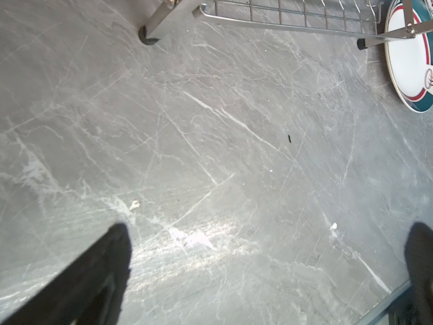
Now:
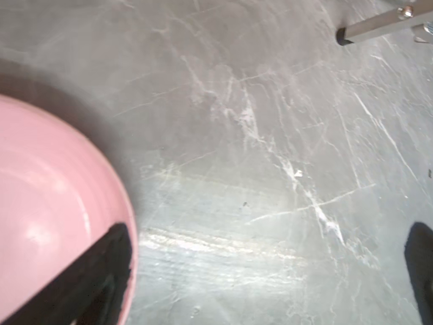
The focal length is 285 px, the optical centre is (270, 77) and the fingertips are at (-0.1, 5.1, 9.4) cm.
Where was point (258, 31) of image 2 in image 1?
[16, 63]
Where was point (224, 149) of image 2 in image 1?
[10, 225]
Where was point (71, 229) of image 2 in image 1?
out of view
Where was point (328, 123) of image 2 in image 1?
[158, 135]
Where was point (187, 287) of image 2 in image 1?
out of view
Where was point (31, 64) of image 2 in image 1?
out of view
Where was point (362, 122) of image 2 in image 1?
[201, 118]
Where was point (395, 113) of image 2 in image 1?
[238, 95]
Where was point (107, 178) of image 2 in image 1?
out of view
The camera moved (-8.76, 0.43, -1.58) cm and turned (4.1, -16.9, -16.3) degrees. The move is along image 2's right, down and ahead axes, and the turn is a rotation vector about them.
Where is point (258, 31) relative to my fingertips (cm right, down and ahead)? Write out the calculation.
In image 1: (16, 63)
Lens distortion: small
Corrected for the turn = (16, 63) rotated by (-4.1, 16.9, 16.3) degrees = (147, 37)
Parallax in x = 147 - 258 = -111 px
Pixels from centre = 147 - 270 = -123 px
Depth = (focal length * move right - pixels from centre * move ahead) / parallax = (285 * (-8.76) - (-123) * (-1.58)) / (-111) = (-2496.6 - 194.34) / (-111) = -2690.94 / (-111) = 24.2 cm
Right of the camera: about -1.1 cm
Down from the camera: about -3.6 cm
From the fingertips = (right, down, depth) - fingertips = (-1.1, -3.6, 24.2) - (-0.1, 5.1, 9.4) = (-1.0, -8.7, 14.8) cm
Is that point where the fingertips would close? no
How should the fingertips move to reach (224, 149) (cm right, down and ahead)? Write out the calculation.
In image 1: (10, 225)
Lens distortion: small
Corrected for the turn = (10, 225) rotated by (-4.1, 16.9, 16.3) degrees = (103, 163)
Parallax in x = 103 - 224 = -121 px
Pixels from centre = 103 - 270 = -167 px
Depth = (focal length * move right - pixels from centre * move ahead) / parallax = (285 * (-8.76) - (-167) * (-1.58)) / (-121) = (-2496.6 - 263.86) / (-121) = -2760.46 / (-121) = 22.8 cm
Right of the camera: about -3.7 cm
Down from the camera: about 5.4 cm
From the fingertips = (right, down, depth) - fingertips = (-3.7, 5.4, 22.8) - (-0.1, 5.1, 9.4) = (-3.6, 0.3, 13.4) cm
Is that point where the fingertips would close? no
